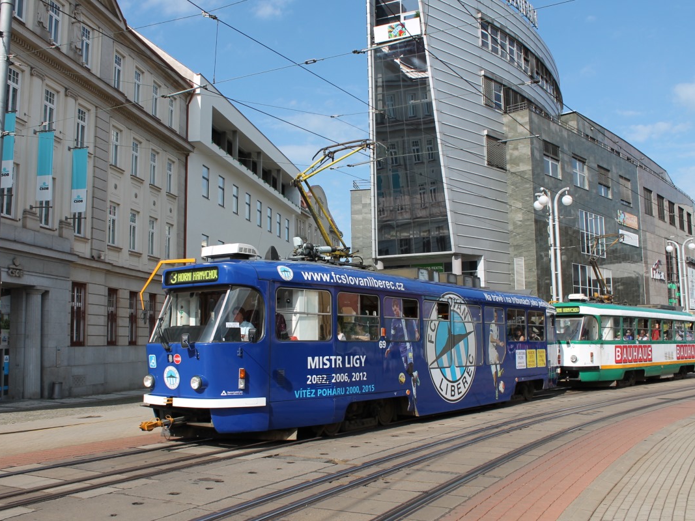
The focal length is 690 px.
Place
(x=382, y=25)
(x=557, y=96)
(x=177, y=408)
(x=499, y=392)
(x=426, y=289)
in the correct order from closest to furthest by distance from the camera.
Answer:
(x=177, y=408)
(x=426, y=289)
(x=499, y=392)
(x=382, y=25)
(x=557, y=96)

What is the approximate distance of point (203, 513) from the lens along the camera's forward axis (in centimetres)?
606

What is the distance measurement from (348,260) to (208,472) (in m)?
6.75

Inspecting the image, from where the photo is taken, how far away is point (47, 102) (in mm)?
20910

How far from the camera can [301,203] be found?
47471 mm

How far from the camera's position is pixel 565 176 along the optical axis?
160 ft

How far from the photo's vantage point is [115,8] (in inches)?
959

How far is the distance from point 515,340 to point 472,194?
27642 millimetres

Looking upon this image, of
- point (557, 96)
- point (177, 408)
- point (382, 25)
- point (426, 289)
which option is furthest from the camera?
point (557, 96)

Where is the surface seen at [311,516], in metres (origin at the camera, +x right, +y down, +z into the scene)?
(-0.32, 2.26, 6.08)

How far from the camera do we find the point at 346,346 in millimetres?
11008

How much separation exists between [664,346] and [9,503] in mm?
23969

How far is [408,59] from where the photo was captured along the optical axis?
41383 millimetres

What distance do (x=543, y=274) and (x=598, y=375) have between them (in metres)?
24.6

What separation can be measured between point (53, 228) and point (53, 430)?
9660 millimetres

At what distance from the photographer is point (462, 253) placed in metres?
42.4

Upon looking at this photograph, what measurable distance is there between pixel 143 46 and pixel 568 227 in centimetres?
3222

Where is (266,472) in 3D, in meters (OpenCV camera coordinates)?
(-0.94, 2.45, 7.94)

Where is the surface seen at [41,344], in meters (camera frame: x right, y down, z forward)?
(-9.06, 2.50, 20.22)

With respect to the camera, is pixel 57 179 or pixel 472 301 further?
pixel 57 179

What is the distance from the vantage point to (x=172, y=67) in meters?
29.0

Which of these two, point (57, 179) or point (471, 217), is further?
point (471, 217)

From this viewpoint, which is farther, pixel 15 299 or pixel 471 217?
pixel 471 217
